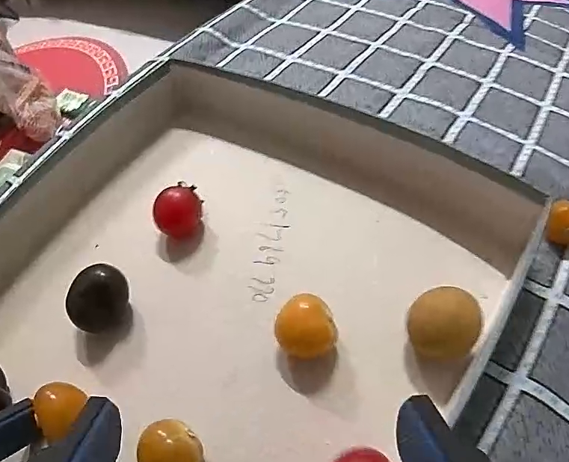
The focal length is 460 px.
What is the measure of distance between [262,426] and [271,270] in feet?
0.210

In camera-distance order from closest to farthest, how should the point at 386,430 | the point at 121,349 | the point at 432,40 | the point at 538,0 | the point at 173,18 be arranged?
the point at 386,430 < the point at 121,349 < the point at 432,40 < the point at 538,0 < the point at 173,18

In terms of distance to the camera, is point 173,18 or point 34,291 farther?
point 173,18

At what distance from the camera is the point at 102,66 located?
27.78 inches

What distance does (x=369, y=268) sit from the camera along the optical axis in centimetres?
18.4

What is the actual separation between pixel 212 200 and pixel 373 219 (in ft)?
0.245

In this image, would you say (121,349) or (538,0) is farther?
(538,0)

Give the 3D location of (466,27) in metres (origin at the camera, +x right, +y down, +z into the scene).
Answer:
(0.134, -0.152, 0.297)

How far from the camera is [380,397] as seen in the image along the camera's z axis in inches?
5.97

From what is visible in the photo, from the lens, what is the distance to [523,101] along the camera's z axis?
0.243 m

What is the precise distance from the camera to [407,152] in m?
0.190

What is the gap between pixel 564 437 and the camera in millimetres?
134

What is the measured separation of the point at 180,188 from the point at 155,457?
4.45 inches

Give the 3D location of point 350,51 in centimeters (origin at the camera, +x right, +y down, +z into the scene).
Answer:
(4.4, -11.9, 28.6)

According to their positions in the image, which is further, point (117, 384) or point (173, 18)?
point (173, 18)

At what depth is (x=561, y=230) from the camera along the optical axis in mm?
177

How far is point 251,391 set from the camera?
0.518ft

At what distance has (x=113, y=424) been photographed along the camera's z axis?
4.01 inches

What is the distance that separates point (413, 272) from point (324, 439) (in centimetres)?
7.5

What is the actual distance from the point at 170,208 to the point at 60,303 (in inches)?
2.66

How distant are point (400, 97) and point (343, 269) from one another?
0.402 ft

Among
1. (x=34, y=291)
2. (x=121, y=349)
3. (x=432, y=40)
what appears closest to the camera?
(x=121, y=349)

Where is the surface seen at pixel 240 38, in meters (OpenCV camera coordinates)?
(-0.030, -0.140, 0.312)
